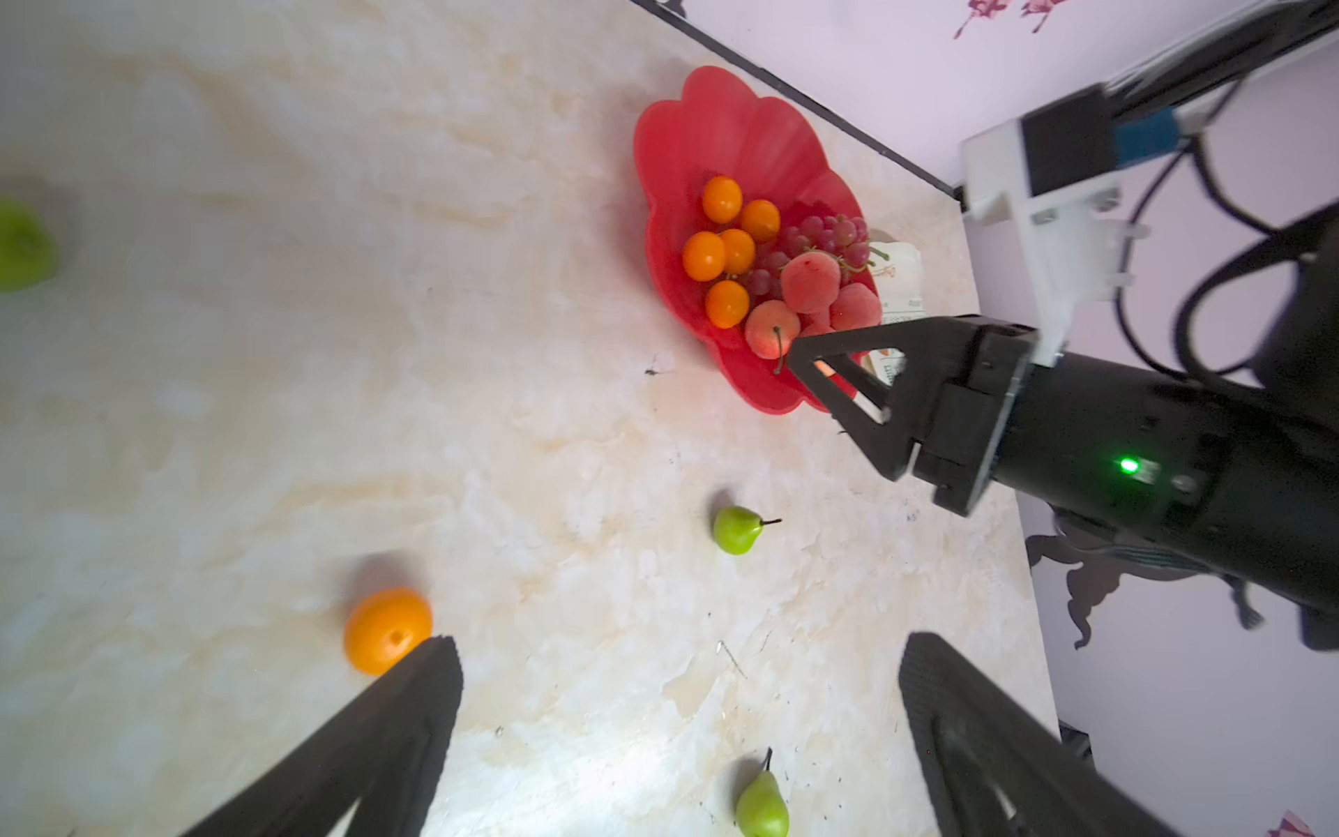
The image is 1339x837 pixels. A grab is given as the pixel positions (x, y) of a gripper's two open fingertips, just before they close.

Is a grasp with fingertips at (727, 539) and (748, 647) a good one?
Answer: No

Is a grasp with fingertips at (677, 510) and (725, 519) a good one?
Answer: No

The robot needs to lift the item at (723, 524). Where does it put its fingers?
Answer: [[713, 478], [734, 584]]

